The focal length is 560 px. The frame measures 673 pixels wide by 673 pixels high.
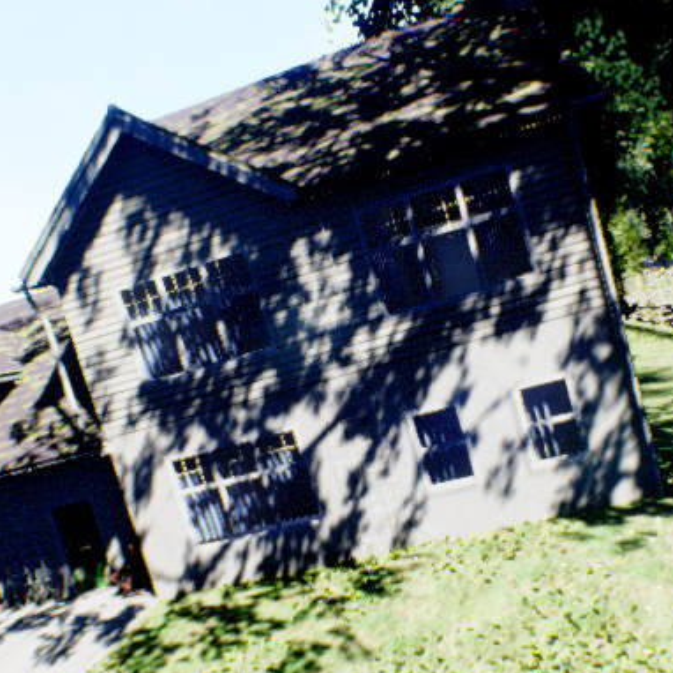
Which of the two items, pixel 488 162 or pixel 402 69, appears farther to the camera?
pixel 402 69

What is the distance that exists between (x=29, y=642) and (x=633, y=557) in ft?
38.2

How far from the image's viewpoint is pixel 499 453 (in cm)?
1003

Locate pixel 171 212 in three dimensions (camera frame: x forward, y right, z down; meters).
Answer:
(11.18, -3.06, -2.33)

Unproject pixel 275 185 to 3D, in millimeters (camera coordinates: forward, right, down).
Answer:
(10112, -1010, -2604)

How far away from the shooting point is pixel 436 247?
65.0 ft

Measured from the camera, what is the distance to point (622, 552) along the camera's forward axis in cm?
796

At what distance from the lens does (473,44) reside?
12303mm

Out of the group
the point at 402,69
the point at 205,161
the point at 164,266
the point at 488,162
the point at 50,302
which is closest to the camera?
the point at 488,162

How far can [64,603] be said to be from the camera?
13.5 metres

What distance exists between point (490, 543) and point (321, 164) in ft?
24.7

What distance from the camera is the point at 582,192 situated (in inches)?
369

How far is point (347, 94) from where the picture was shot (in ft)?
42.1

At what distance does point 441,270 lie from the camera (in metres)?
19.8

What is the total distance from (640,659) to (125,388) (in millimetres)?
9903

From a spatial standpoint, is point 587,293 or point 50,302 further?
point 50,302

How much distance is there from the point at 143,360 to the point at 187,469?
7.91 feet

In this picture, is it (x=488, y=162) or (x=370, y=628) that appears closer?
(x=370, y=628)

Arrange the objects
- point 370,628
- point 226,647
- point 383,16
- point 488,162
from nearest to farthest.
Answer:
point 370,628 < point 226,647 < point 488,162 < point 383,16

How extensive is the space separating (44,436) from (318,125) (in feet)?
28.7

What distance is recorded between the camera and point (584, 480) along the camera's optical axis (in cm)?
970

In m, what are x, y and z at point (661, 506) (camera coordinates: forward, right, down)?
(8.97, 5.54, 2.89)

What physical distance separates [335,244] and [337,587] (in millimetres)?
6169
